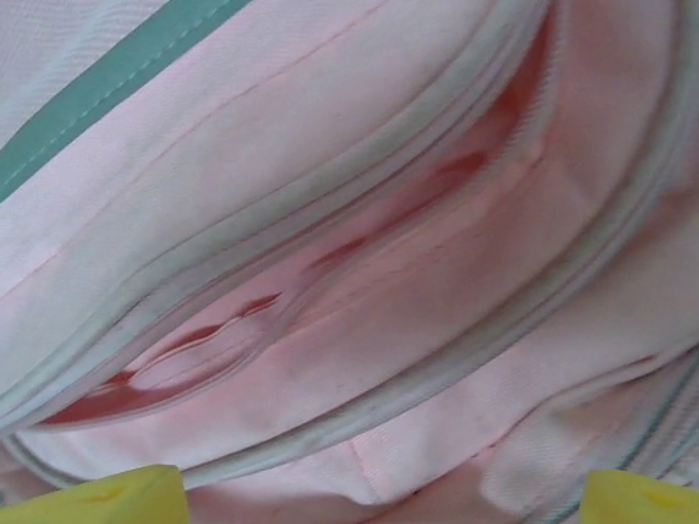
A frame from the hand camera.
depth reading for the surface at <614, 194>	5 inches.
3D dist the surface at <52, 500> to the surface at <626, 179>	5 inches.
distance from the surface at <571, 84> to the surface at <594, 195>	1 inch.
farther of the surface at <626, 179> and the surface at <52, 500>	The surface at <626, 179>.
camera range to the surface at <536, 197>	5 inches.
